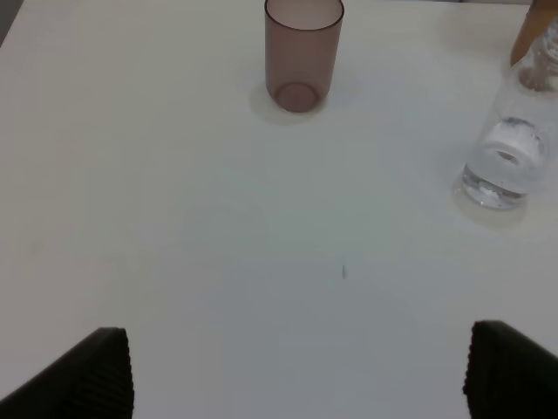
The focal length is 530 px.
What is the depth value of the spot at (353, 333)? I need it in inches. Approximately 14.2 in
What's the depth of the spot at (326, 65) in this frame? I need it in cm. Approximately 46.3 cm
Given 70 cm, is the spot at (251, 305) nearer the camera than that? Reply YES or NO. YES
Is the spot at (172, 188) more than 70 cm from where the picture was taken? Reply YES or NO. NO
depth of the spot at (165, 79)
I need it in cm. Approximately 52.1 cm
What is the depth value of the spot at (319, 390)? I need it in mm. Approximately 336 mm
